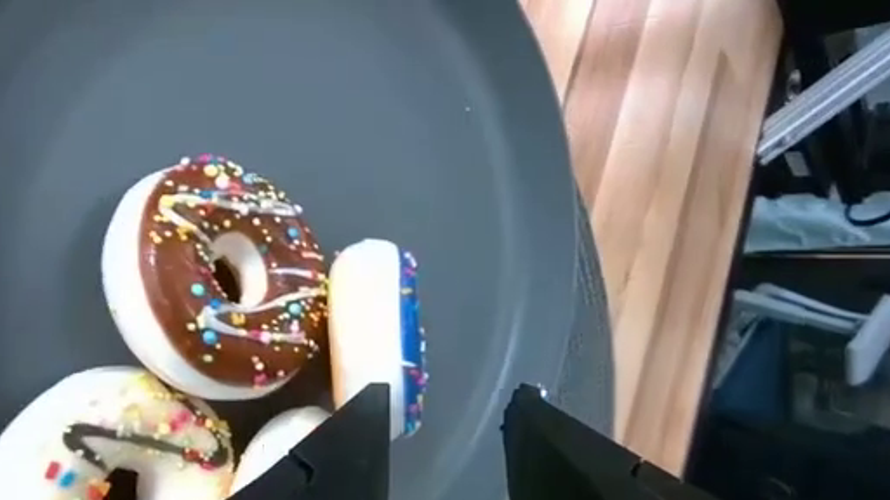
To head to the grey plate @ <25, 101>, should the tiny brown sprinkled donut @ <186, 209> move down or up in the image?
up
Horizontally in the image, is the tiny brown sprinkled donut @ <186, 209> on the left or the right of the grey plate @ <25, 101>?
right
